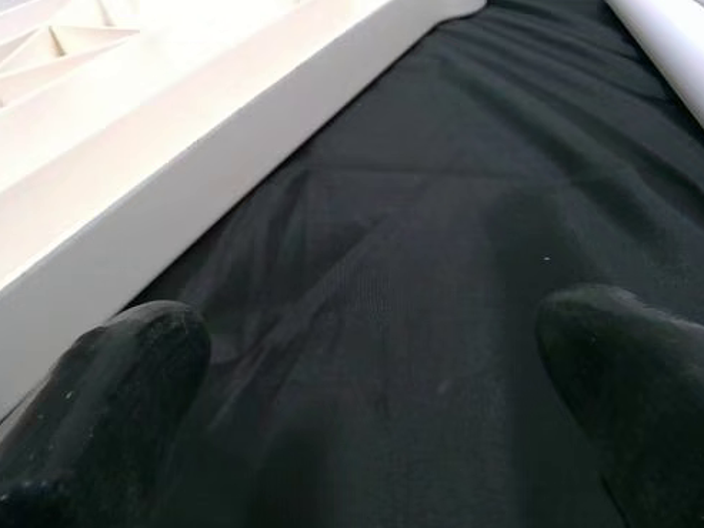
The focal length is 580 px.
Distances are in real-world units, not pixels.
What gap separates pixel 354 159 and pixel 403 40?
0.350 ft

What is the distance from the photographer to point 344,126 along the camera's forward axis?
0.29 meters

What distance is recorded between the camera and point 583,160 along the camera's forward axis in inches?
9.35

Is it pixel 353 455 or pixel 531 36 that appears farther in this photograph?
pixel 531 36

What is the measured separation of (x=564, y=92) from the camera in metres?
0.29

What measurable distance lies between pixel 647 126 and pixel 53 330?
24.1 cm

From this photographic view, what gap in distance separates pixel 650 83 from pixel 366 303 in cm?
19.6

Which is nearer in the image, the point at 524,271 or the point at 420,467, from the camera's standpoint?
the point at 420,467

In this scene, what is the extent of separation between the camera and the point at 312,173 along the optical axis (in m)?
0.26

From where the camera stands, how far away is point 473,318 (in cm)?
17.7

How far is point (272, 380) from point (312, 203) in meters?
0.09

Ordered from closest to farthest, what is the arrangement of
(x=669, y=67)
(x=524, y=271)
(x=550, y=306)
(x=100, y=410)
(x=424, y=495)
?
(x=100, y=410) < (x=550, y=306) < (x=424, y=495) < (x=524, y=271) < (x=669, y=67)

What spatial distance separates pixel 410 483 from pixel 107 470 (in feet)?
0.29

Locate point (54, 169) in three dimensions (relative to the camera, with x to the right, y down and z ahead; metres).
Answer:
(-0.102, -0.033, 0.195)

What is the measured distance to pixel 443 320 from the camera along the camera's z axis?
17.8 centimetres

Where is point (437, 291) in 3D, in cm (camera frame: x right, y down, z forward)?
(2.7, 0.9, 18.7)

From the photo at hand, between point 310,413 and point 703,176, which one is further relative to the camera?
point 703,176

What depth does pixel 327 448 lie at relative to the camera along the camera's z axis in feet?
0.48

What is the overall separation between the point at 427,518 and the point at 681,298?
9.9 centimetres

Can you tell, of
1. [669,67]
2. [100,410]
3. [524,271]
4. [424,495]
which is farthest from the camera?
[669,67]

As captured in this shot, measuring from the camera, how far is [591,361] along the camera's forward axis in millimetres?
87

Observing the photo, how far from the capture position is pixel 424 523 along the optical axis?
12.8cm

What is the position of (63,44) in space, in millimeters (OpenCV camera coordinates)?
(-202, -154, 398)
